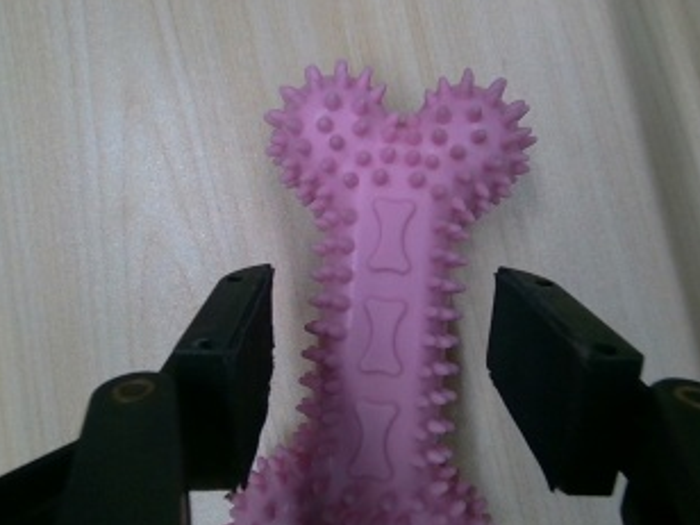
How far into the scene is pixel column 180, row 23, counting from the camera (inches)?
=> around 5.4 in
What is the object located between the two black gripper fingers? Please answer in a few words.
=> A pink bone-shaped dog toy
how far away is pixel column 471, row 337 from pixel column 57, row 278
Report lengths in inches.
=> around 4.4 in
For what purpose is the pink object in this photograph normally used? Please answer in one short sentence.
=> It is normally used for a dog to chew and play with.
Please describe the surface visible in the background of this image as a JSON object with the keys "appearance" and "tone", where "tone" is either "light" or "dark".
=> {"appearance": "wood grain", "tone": "light"}
